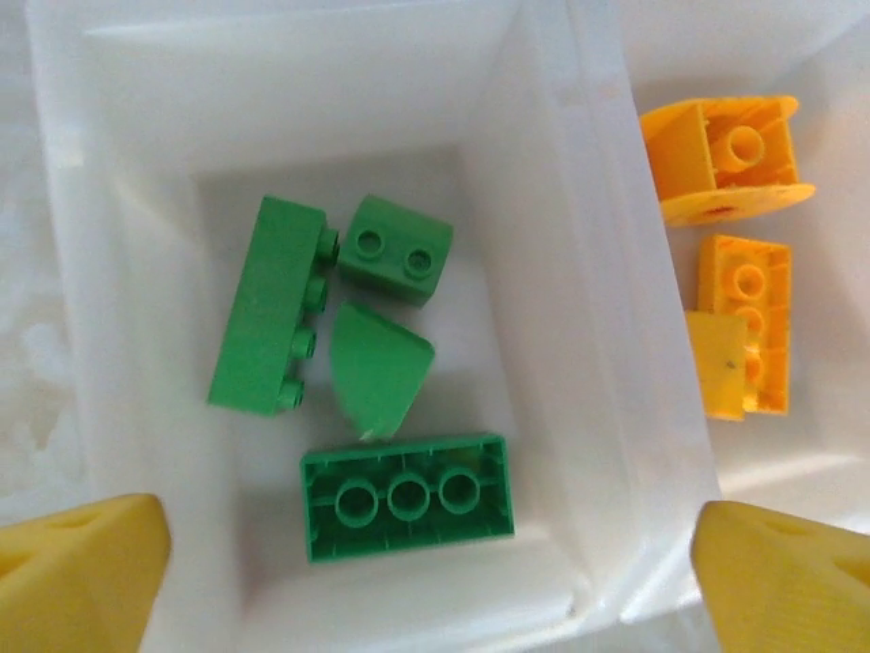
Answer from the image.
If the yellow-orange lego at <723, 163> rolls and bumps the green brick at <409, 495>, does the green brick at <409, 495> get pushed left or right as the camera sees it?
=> left
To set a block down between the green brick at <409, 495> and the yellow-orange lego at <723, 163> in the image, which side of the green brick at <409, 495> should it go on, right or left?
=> right
